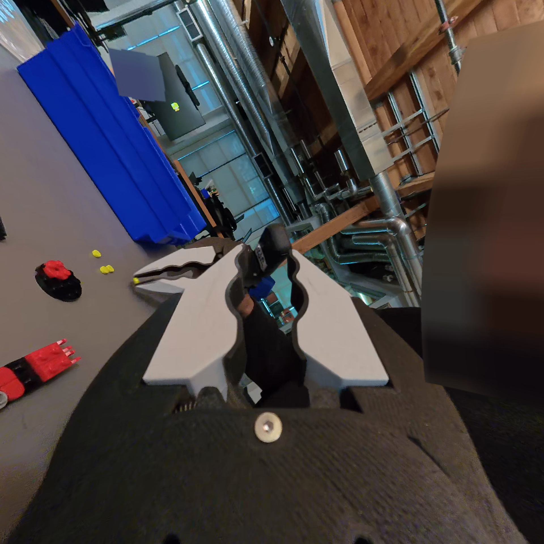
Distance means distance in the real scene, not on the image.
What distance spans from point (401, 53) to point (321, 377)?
10.257 ft

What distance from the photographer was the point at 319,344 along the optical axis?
0.242 ft

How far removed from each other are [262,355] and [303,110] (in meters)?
5.139

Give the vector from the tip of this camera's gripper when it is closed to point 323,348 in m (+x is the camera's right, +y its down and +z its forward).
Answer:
(0.016, 0.039, -0.080)

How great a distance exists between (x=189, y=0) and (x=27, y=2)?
1161 mm

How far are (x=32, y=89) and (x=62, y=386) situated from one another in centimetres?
41.6

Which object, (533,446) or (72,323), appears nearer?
(72,323)

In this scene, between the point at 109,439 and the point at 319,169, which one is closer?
the point at 109,439

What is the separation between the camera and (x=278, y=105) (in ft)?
14.578

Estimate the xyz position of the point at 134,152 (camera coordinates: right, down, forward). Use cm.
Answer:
(-19.7, -17.1, 32.6)

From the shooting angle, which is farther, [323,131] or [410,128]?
[323,131]

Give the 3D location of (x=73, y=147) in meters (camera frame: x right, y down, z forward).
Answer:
(-0.280, -0.175, 0.322)

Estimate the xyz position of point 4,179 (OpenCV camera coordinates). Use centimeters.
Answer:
(-20.7, -7.2, 17.7)

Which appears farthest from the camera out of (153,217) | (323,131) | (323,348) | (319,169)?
(319,169)

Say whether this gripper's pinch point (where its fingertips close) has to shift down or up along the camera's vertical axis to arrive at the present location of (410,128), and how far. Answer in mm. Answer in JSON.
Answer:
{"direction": "up", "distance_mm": 1742}

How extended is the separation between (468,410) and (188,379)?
0.912 ft

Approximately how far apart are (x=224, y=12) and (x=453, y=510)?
6151 millimetres

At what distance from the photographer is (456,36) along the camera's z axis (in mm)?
2010

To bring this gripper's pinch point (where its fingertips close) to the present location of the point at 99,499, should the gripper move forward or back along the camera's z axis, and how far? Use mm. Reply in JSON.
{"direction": "back", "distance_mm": 112}

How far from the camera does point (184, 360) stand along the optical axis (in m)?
0.069

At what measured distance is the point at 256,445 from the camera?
0.156 ft

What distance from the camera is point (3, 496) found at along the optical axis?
8.6 cm

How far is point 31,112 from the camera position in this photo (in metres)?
0.277

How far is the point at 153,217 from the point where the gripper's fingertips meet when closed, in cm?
27.2

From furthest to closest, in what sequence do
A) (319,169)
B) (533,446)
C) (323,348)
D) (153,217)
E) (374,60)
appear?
1. (319,169)
2. (374,60)
3. (153,217)
4. (533,446)
5. (323,348)

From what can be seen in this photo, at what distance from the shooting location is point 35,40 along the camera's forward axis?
1.516 feet

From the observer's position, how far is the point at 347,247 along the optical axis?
162.01 inches
